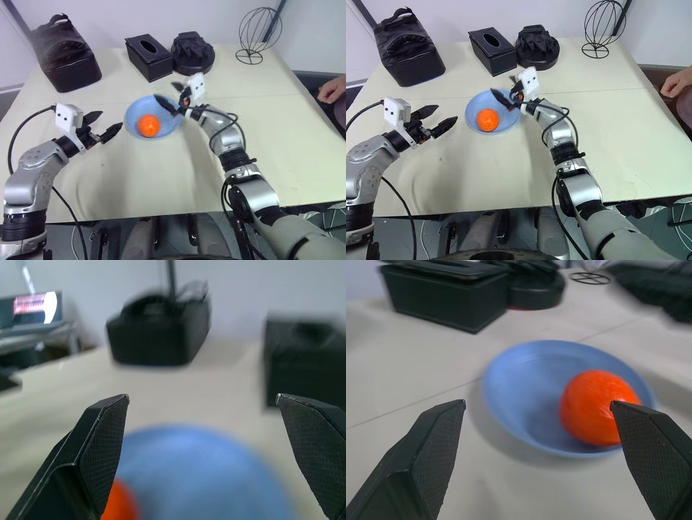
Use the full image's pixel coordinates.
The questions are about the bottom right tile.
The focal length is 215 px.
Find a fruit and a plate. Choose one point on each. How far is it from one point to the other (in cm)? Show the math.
Fruit: pixel (597, 407), depth ≈ 17.5 cm
Plate: pixel (519, 384), depth ≈ 26.7 cm
Gap across the image ≈ 6.7 cm
Depth gap = 26.7 - 17.5 = 9.2 cm
Distance = √(gap across the image² + depth gap²) = √(6.7² + 9.2²) = 11.4 cm
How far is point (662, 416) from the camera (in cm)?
7.7
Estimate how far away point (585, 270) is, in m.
0.744
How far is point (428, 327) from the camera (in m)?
0.384
